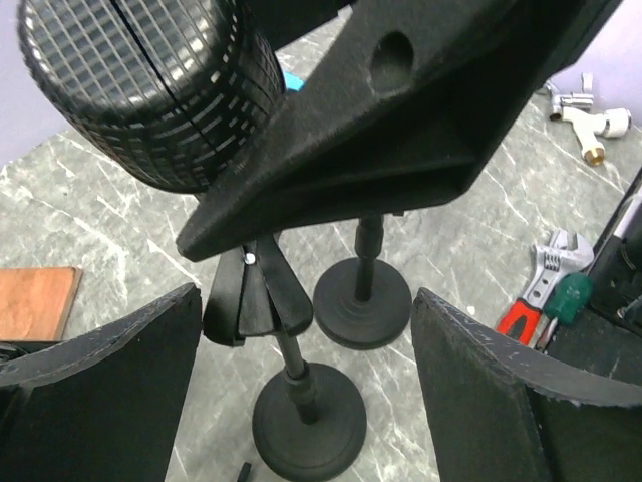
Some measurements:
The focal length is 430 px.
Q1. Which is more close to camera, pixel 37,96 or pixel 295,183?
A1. That's pixel 295,183.

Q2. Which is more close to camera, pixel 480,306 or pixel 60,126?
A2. That's pixel 480,306.

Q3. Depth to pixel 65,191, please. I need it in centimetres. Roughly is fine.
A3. Around 59 centimeters.

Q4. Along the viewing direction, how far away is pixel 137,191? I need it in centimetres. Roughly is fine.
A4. Roughly 59 centimeters from the viewpoint.

